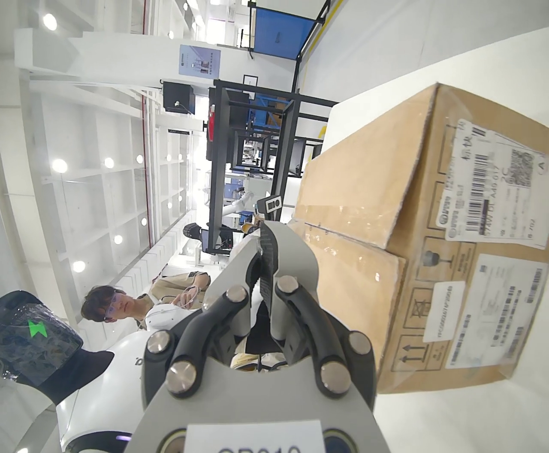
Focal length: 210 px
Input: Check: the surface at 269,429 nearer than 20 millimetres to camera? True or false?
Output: false
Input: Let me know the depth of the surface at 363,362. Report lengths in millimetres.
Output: 63 millimetres
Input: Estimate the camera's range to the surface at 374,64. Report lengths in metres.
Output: 1.413 metres
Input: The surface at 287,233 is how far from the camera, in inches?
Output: 4.3 inches
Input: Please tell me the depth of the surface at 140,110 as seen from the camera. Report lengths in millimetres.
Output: 4526 millimetres
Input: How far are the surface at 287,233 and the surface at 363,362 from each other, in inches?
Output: 2.5 inches
